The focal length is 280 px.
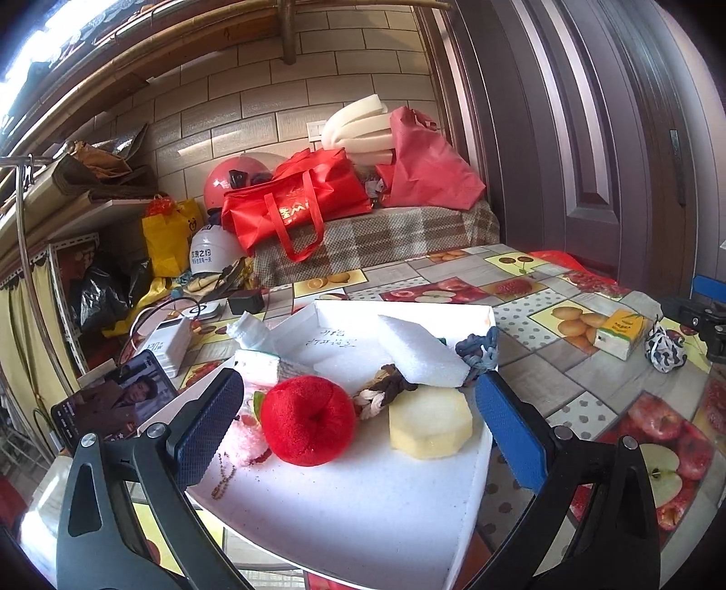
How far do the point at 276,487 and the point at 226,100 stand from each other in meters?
1.264

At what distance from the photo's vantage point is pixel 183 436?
0.063 metres

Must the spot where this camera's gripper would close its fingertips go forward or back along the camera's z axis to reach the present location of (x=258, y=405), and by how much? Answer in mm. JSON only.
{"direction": "forward", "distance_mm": 51}

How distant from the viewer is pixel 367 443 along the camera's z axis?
0.196m

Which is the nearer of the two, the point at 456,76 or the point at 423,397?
the point at 423,397

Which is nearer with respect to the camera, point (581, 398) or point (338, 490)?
point (338, 490)

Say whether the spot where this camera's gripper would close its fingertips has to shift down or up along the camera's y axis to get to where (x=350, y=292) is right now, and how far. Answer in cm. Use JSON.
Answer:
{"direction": "up", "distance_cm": 4.5}

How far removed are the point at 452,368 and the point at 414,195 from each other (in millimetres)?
667

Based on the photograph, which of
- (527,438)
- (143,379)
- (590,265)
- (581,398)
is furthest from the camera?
(590,265)

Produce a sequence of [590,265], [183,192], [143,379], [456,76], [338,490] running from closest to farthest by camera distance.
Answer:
[338,490] → [143,379] → [590,265] → [456,76] → [183,192]

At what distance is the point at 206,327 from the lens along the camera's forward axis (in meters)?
0.485

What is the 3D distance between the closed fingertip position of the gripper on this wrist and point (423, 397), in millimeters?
100

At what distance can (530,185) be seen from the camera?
75.6 cm

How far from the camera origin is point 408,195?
0.767 meters

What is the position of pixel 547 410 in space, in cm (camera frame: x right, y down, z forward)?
(16.3, 9.8, 18.9)

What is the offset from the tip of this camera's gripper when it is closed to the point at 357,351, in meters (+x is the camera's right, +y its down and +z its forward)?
(-0.002, 0.031, 0.206)

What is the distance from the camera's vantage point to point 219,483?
0.162m

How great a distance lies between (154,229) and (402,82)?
1.121m

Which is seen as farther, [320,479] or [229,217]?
[229,217]

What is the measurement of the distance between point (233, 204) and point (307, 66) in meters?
0.729

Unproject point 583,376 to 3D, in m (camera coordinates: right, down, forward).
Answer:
(0.228, 0.080, 0.208)

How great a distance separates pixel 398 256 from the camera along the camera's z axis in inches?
31.18

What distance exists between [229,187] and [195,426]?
85.7 cm

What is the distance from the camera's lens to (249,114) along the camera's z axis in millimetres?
886

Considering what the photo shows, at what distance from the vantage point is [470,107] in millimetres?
747

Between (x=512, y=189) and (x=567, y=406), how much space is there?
0.782m

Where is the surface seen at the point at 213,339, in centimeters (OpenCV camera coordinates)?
(-25.2, 7.3, 43.1)
